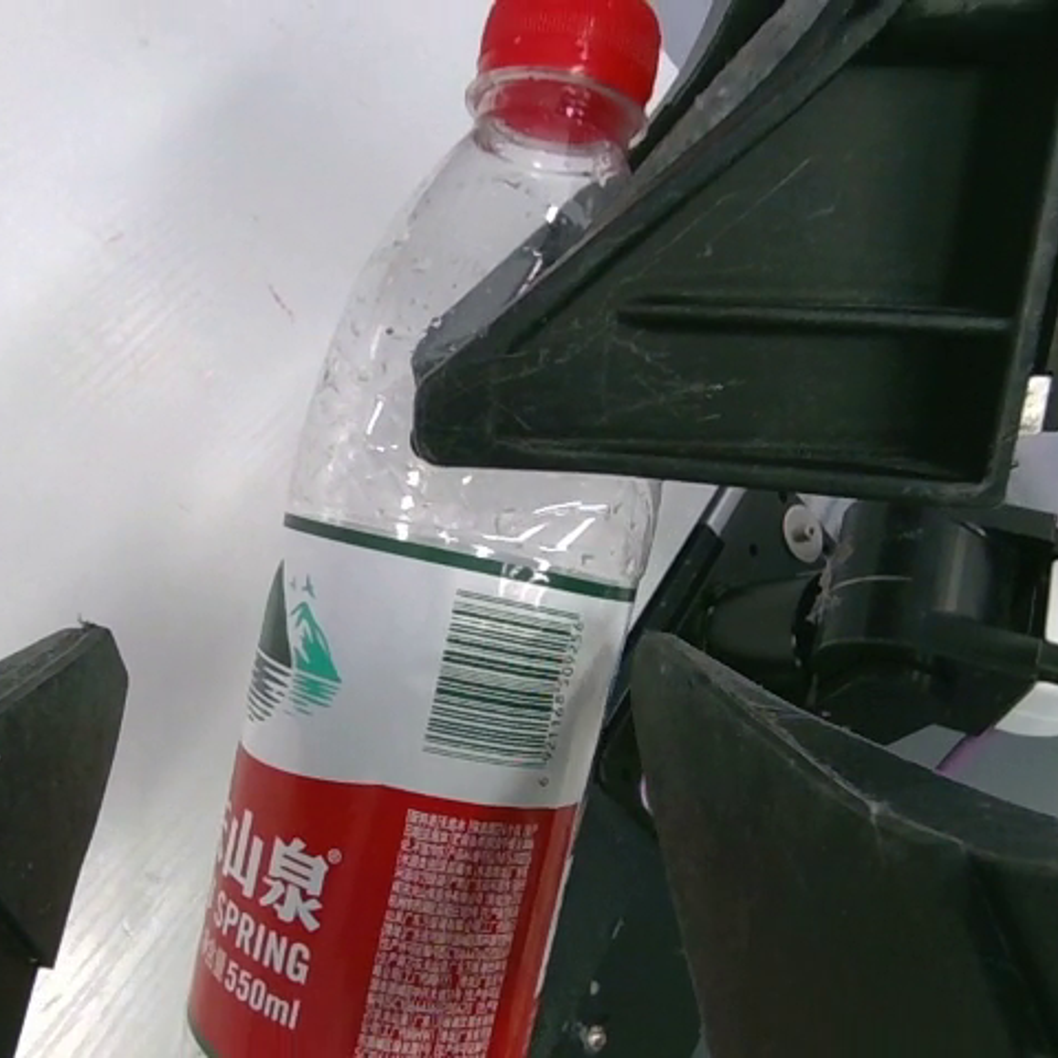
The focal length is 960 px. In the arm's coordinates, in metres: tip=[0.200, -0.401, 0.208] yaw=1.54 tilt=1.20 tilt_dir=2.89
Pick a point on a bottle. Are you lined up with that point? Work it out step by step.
Bottle: at (446, 622)
Where the gripper would land if lowered vertically: (372, 646)
Offset right in the image ≈ 0.005 m
Offset up in the image ≈ 0.002 m
Image right, in the arm's axes = (cos(yaw), sin(yaw)) = (cos(1.54), sin(1.54)) = (0.031, 1.000)
Image up, in the arm's axes = (-sin(yaw), cos(yaw)) = (-1.000, 0.031)
Move = offset right · image right + offset up · image up = 0.005 · (0.031, 1.000) + 0.002 · (-1.000, 0.031) = (-0.002, 0.005) m
Target = tip + move = (0.200, -0.401) + (-0.002, 0.005) = (0.198, -0.396) m
Distance to move = √((-0.002)² + 0.005²) = 0.005 m
Lined up (within 0.02 m)? 0.005 < 0.02, so yes
